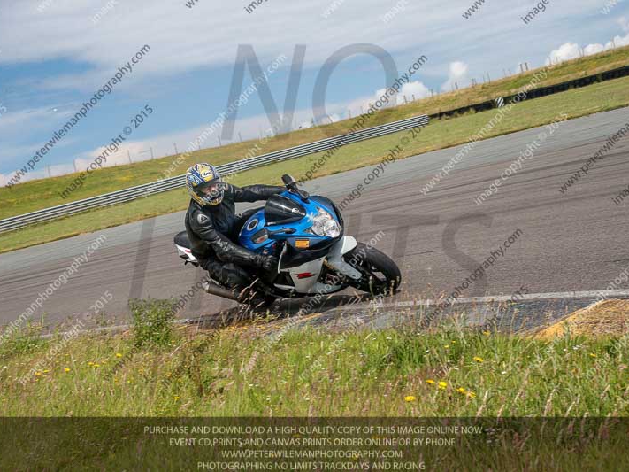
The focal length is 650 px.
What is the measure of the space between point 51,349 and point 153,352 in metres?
1.88

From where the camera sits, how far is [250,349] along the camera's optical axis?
6030 mm

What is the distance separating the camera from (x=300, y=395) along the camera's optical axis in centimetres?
462

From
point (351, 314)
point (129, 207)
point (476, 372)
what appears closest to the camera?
point (476, 372)

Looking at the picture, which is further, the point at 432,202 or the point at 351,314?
the point at 432,202

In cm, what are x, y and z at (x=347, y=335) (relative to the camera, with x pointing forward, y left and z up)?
(598, -30, -92)

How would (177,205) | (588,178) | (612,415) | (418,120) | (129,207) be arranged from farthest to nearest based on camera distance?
1. (418,120)
2. (129,207)
3. (177,205)
4. (588,178)
5. (612,415)

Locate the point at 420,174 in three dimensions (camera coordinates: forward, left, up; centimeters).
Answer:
(1769, -291, 167)

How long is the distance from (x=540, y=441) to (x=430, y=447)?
566mm

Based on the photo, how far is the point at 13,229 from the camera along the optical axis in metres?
36.5

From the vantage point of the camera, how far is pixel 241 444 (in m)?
3.95

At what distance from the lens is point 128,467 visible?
383 centimetres

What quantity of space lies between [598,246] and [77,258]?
14664 mm

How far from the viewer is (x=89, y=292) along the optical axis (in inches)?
494

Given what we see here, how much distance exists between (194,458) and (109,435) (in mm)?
958

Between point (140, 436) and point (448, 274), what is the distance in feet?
15.0

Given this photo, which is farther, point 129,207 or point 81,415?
point 129,207

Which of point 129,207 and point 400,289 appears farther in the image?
point 129,207

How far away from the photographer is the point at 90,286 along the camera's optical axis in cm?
1318

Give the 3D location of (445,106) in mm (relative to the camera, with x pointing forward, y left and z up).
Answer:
(58399, -11850, 11691)

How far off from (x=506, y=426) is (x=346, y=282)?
154 inches

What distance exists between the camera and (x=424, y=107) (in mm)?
61646

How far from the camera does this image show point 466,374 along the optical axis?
14.6 ft
